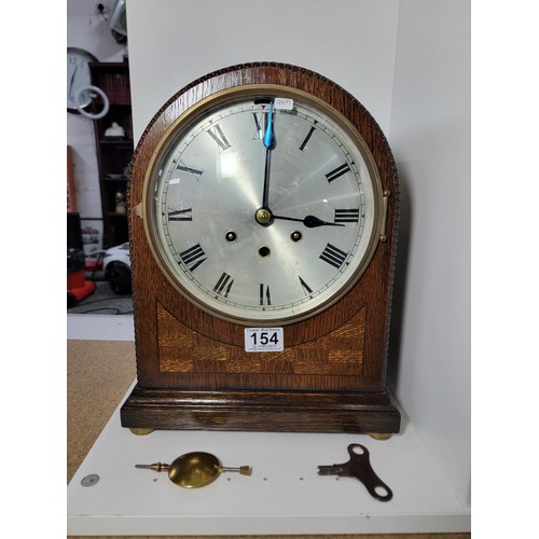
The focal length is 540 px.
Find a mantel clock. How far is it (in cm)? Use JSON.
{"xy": [263, 257], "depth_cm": 55.3}
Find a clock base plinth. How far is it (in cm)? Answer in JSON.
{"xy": [260, 411], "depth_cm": 56.2}
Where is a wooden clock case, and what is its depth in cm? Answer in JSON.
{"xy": [215, 347], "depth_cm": 56.4}
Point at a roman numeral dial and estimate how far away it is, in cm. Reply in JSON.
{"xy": [263, 209], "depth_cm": 53.8}
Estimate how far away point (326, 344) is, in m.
0.562
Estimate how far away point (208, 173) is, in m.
0.537
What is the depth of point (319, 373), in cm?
56.6
